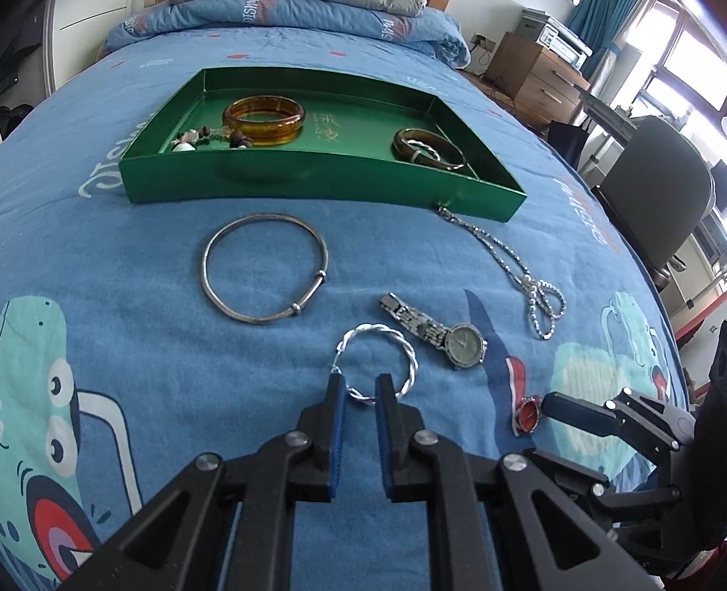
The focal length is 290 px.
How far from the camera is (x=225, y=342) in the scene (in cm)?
12.2

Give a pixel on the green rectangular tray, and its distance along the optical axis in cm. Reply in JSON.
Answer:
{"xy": [316, 174], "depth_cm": 16.5}

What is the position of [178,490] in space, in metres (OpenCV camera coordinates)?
(-0.043, 0.045, 0.046)

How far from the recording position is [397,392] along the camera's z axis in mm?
130

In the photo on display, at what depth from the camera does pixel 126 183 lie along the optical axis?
0.415ft

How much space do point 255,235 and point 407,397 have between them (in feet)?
0.388

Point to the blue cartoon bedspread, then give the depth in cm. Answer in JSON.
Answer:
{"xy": [125, 317], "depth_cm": 11.1}

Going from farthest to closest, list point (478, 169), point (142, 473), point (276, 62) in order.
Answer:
point (276, 62) → point (478, 169) → point (142, 473)

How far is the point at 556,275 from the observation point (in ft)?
0.726

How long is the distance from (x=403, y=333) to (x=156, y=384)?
123mm

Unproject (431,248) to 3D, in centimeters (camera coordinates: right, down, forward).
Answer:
(4.3, -3.0, 18.3)

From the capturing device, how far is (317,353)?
0.430 feet

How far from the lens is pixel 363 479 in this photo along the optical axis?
4.23 inches

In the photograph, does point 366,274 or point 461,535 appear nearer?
point 461,535

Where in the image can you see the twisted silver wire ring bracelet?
[378,362]

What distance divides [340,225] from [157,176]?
0.120 m

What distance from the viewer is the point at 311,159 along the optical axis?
0.508 ft

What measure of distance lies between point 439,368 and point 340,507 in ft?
0.272

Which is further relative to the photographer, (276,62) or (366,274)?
(276,62)

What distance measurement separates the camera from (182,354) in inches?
4.46
